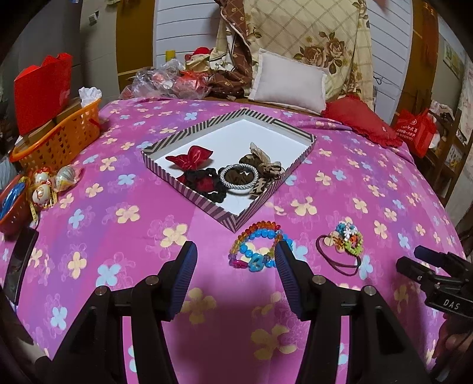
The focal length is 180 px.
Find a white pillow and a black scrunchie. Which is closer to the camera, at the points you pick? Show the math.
White pillow: pixel (284, 81), depth ~ 76.6 cm
Black scrunchie: pixel (217, 195), depth ~ 26.6 cm
Compare the depths: 26.6 < 76.6
Answer: black scrunchie
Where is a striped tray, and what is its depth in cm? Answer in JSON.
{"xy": [232, 220], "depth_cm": 21.9}
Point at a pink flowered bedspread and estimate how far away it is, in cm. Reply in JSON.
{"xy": [112, 231], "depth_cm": 21.5}
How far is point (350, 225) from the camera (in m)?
0.232
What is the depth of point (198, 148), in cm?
32.4
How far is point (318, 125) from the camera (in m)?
0.520
